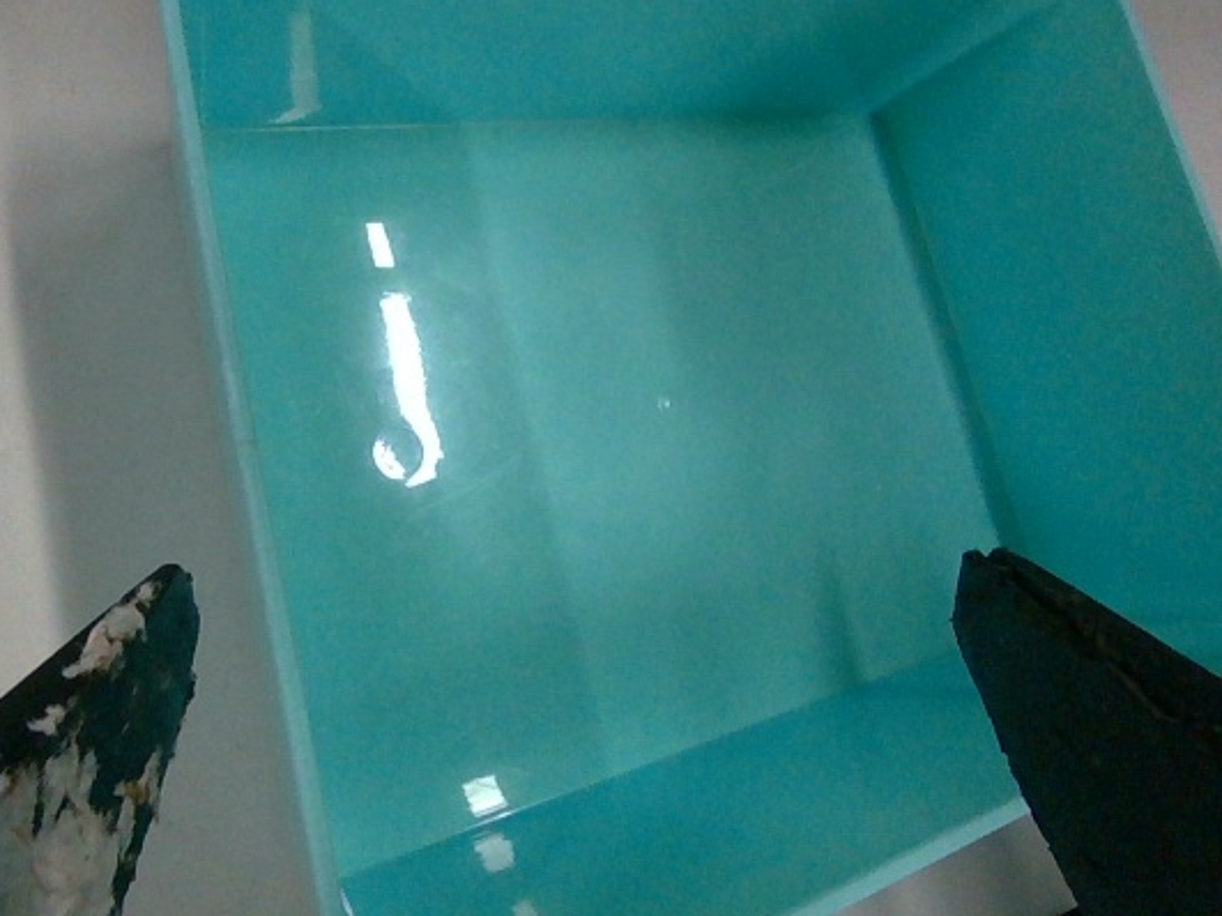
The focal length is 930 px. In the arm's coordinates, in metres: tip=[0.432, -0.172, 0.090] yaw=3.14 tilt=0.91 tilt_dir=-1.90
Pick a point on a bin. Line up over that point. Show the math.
Bin: at (624, 410)
Going straight down, the gripper lands at: (307, 653)
Offset right in the picture ≈ 0.103 m
Offset up in the picture ≈ 0.077 m
Picture right, in the arm's axes = (cos(yaw), sin(yaw)) = (cos(3.14), sin(3.14)) = (-1.000, 0.002)
Picture up, in the arm's axes = (-sin(yaw), cos(yaw)) = (-0.002, -1.000)
Move = offset right × picture right + offset up × picture up = 0.103 × (-1.000, 0.002) + 0.077 × (-0.002, -1.000) = (-0.103, -0.077) m
New position = tip + move = (0.432, -0.172) + (-0.103, -0.077) = (0.329, -0.249) m
Length of the move = √((-0.103)² + (-0.077)²) = 0.129 m
Lined up to begin with (within 0.02 m)? 0.129 ≥ 0.02, so no
